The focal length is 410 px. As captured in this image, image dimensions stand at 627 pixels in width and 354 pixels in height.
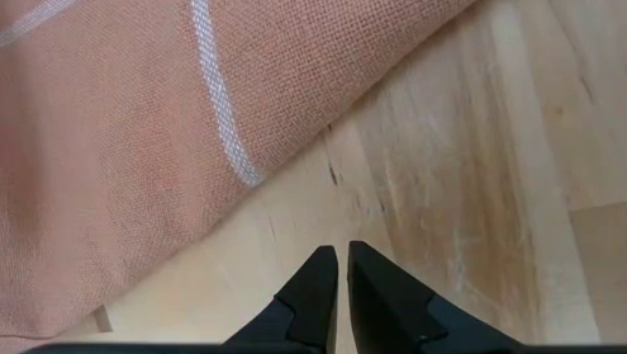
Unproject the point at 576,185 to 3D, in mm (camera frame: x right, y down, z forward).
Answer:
(62, 2, 97)

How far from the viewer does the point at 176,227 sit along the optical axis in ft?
0.48

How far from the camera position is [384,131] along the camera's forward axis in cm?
11.4

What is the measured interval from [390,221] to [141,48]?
4.11 inches

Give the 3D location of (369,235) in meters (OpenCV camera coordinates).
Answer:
(0.016, 0.017, 0.120)

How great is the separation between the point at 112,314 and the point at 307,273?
0.423ft

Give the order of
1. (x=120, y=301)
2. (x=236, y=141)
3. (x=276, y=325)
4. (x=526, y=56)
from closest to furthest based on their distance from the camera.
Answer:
(x=276, y=325)
(x=526, y=56)
(x=236, y=141)
(x=120, y=301)

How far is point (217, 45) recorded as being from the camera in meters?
0.13

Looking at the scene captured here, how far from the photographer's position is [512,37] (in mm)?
99

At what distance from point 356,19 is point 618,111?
6.4 centimetres

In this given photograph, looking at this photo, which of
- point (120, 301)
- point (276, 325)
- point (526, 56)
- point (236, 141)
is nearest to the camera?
point (276, 325)

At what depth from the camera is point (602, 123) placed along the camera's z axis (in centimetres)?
9.4

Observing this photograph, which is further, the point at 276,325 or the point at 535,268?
the point at 535,268

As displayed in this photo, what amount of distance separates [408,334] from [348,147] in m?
0.07

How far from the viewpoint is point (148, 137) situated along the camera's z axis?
0.482 feet

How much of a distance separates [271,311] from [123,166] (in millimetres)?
112

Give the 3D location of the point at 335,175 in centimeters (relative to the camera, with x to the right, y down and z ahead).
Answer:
(0.6, 0.0, 12.2)

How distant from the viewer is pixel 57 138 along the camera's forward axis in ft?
0.56

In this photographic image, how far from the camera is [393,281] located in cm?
8.2

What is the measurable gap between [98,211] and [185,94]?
68mm

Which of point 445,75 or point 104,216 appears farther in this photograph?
point 104,216

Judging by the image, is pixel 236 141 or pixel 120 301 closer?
pixel 236 141

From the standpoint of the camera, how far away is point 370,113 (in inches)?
4.54
